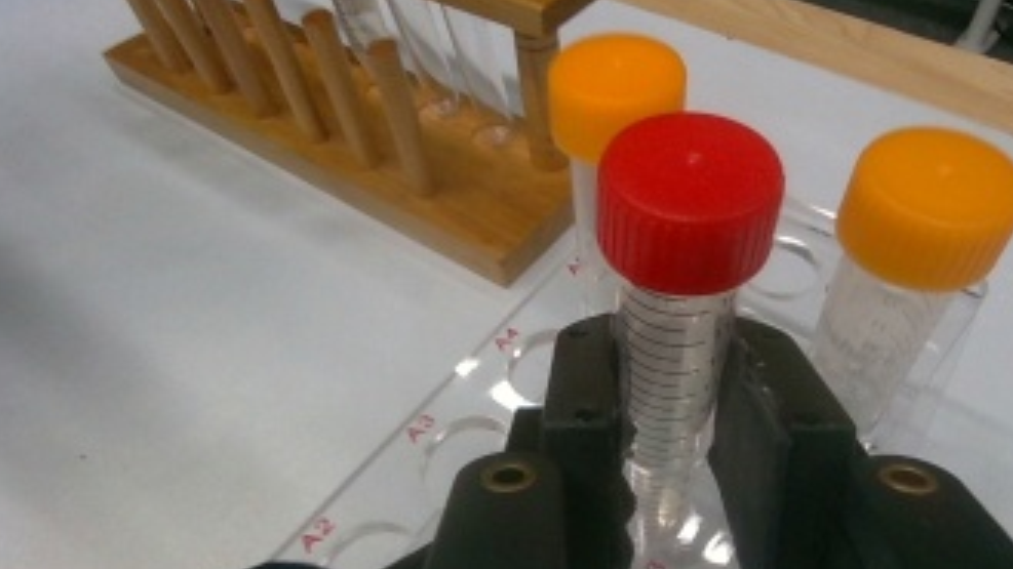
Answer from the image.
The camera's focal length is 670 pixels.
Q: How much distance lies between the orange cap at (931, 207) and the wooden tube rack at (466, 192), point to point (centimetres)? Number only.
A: 18.8
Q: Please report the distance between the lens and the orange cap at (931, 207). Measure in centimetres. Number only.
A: 7.9
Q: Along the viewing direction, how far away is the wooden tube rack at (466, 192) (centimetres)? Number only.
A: 24.2
